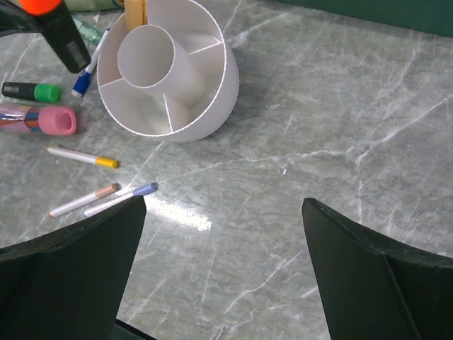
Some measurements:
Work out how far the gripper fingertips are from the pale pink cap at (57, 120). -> The gap is 34.9 cm.
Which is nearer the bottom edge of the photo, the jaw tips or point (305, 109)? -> The jaw tips are closer to the bottom edge than point (305, 109).
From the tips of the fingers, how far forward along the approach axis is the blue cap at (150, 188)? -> 14.3 cm or so.
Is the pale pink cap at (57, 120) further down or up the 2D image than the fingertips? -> The pale pink cap at (57, 120) is further up in the 2D image.
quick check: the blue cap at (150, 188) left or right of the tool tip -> It's left for the blue cap at (150, 188).
